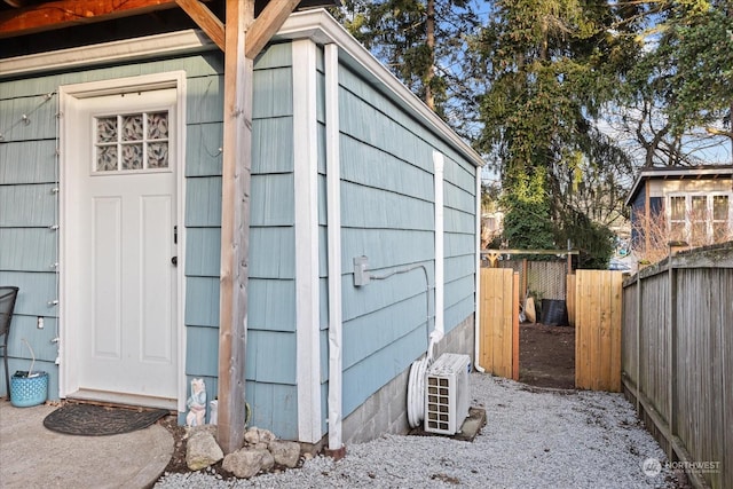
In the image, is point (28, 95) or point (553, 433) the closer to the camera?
point (28, 95)

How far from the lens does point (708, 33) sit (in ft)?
33.2

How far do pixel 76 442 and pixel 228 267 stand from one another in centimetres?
127

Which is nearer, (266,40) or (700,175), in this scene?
(266,40)

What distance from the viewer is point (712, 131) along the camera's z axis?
12164 mm

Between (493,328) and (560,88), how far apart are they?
8045 mm

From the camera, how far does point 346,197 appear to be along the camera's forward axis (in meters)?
3.23

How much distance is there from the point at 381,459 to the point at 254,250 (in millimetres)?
1396

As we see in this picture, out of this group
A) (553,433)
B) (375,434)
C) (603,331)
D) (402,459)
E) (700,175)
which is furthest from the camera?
(700,175)

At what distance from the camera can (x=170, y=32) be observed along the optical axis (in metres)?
3.14

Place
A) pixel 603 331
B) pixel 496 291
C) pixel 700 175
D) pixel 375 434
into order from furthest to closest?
pixel 700 175 → pixel 496 291 → pixel 603 331 → pixel 375 434

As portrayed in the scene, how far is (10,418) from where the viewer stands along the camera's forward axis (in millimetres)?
3145

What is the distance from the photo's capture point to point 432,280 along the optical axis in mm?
5348

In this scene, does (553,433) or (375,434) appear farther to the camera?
(553,433)

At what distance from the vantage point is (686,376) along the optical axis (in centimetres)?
312

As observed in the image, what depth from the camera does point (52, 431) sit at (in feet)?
9.72

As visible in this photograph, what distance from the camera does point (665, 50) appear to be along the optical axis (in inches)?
456

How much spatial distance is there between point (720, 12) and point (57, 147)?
11.6 meters

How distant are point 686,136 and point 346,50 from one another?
16.1 m

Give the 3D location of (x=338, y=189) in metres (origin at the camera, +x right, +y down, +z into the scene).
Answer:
(-0.16, -0.32, 3.02)

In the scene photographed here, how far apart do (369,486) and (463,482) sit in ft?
1.86

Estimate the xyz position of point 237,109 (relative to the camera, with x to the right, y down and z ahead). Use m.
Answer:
(-0.67, -0.70, 2.72)

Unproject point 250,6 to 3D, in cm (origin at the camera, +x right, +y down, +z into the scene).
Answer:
(-61, -126, 279)
